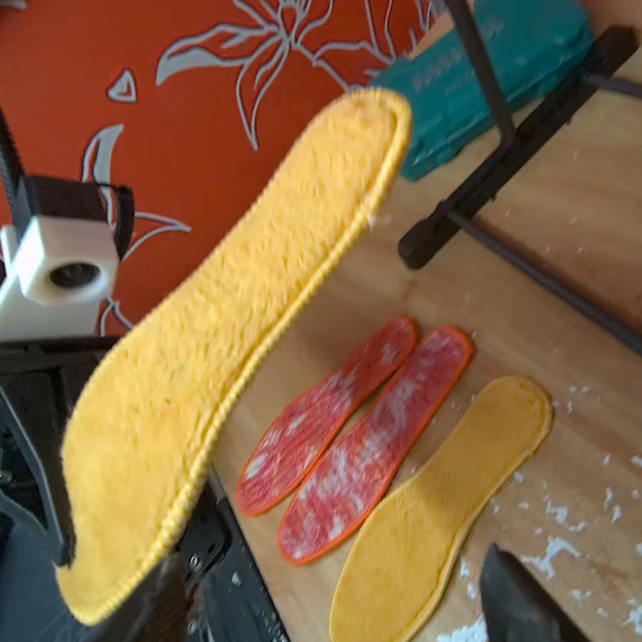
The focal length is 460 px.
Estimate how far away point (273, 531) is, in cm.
43.6
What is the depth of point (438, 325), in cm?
44.7
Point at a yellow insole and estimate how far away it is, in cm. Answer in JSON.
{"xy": [162, 392], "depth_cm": 17.4}
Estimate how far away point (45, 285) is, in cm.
20.4
